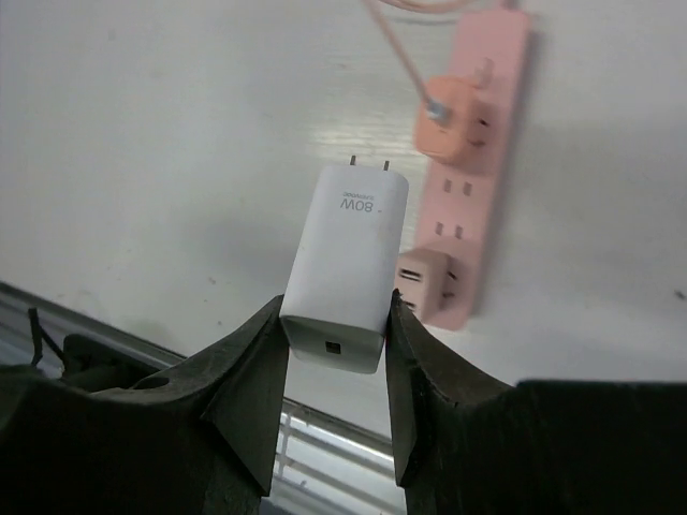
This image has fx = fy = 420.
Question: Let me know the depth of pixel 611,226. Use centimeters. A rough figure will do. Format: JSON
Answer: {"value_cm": 26}

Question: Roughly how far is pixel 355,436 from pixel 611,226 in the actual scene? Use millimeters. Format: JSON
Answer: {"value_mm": 244}

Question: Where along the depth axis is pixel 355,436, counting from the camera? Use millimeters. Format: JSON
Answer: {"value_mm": 345}

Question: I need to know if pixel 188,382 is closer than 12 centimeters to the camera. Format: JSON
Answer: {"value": true}

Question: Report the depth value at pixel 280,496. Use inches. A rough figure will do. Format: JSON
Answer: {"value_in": 15}

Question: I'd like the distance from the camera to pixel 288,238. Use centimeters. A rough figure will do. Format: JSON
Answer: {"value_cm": 36}

